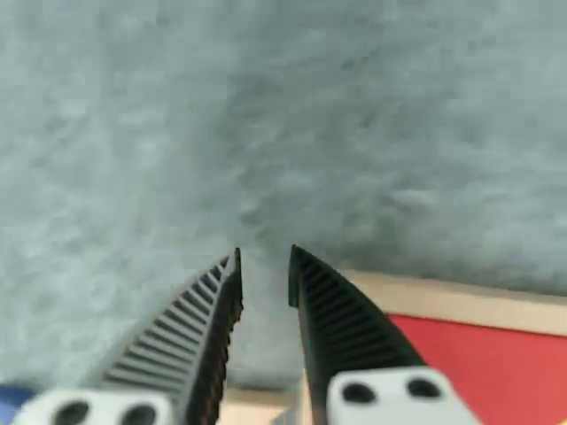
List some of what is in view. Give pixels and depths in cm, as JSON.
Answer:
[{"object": "red triangle", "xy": [500, 373], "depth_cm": 13.0}]

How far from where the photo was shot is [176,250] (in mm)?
138

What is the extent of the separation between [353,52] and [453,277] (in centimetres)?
8.0

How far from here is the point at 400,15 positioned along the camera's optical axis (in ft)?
0.39

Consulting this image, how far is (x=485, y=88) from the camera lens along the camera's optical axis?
0.402ft

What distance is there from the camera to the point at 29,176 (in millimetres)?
136

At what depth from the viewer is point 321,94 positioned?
0.412 feet

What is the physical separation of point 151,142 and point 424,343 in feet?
0.36

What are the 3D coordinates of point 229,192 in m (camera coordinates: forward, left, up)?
(0.133, 0.017, 0.007)

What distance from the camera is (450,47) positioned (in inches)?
4.76

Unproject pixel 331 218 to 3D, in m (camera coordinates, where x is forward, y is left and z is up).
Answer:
(0.133, -0.017, -0.002)

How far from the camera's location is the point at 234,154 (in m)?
0.13

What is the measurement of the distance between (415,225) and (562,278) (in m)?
0.05

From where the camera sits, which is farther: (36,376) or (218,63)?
(36,376)

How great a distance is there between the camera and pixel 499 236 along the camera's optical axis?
13.1cm

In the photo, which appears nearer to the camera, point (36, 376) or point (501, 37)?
point (501, 37)

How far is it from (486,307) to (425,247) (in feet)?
0.09
